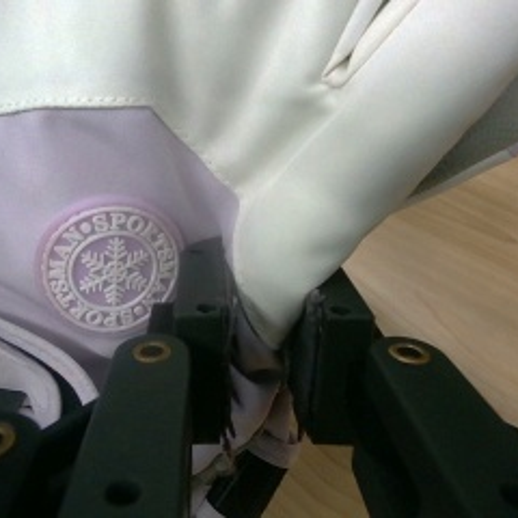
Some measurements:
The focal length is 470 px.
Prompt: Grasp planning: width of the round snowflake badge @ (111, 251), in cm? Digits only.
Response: 2.5

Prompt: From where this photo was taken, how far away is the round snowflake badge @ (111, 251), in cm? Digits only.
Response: 8.6

